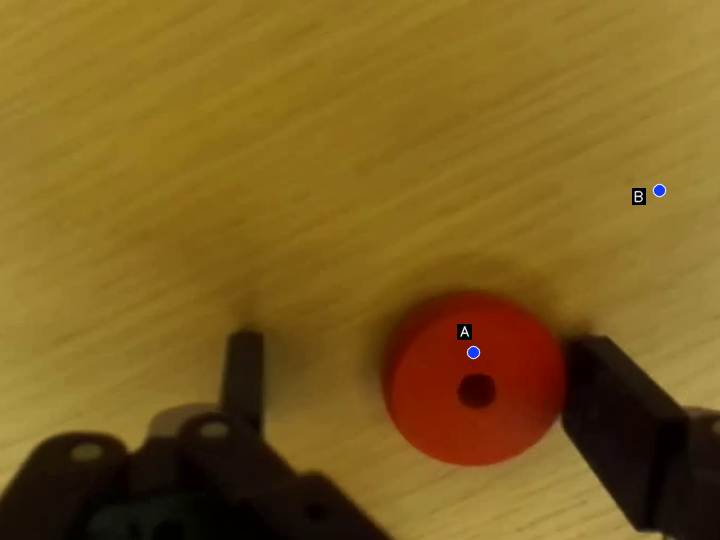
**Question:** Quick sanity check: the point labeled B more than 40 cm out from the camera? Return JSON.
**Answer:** {"result": false}

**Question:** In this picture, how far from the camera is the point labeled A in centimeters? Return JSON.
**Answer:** {"result_cm": 15.8}

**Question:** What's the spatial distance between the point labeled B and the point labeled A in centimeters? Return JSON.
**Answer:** {"result_cm": 4.8}

